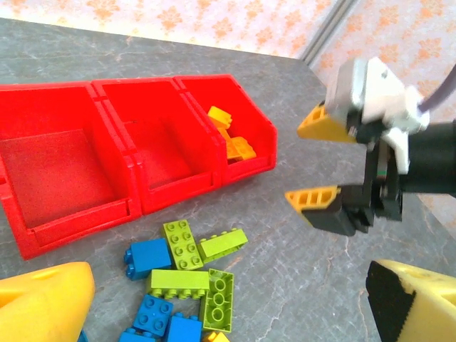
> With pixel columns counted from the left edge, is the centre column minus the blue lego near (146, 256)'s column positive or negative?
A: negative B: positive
B
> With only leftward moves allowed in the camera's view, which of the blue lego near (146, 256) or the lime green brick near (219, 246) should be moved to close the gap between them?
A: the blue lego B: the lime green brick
B
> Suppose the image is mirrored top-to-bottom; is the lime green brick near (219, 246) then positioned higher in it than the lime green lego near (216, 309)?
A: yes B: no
B
